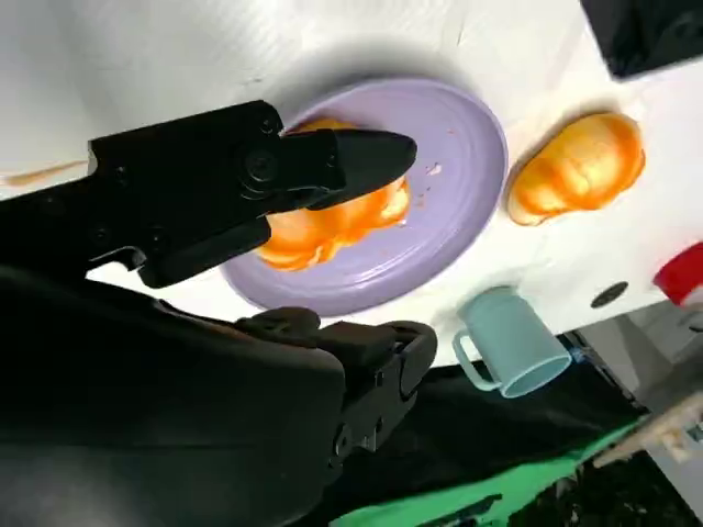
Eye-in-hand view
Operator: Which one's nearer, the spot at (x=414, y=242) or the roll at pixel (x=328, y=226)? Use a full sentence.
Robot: Of the two, the spot at (x=414, y=242) and the roll at pixel (x=328, y=226), the one nearest the camera is the roll at pixel (x=328, y=226).
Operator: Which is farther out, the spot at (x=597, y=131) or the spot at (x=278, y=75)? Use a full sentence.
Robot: Looking at the spot at (x=597, y=131) and the spot at (x=278, y=75), the one further back is the spot at (x=597, y=131).
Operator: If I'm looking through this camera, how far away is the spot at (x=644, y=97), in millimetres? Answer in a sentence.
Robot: The distance between the camera and the spot at (x=644, y=97) comes out to 319 millimeters.
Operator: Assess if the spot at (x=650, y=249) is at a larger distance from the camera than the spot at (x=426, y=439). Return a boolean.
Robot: false
